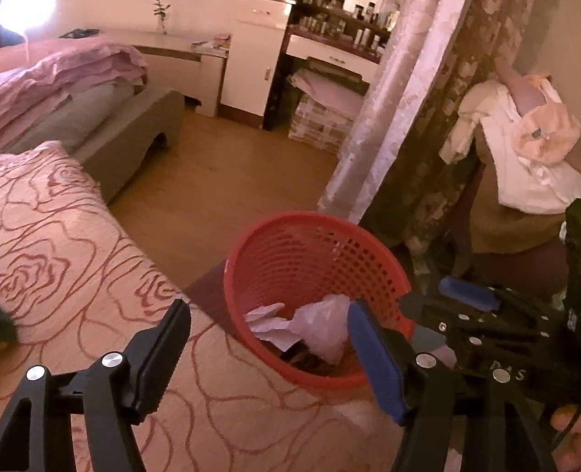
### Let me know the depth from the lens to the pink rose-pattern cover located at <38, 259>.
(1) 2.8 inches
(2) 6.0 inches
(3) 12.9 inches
2

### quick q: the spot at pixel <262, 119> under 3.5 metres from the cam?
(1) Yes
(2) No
1

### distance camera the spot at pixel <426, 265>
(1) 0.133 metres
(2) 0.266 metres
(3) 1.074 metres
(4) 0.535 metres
3

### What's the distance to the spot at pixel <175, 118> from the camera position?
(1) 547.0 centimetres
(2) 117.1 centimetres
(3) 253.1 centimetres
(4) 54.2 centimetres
2

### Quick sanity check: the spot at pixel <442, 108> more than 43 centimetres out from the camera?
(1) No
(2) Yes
2

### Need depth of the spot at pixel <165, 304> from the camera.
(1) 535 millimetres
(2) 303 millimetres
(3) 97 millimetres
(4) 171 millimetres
4

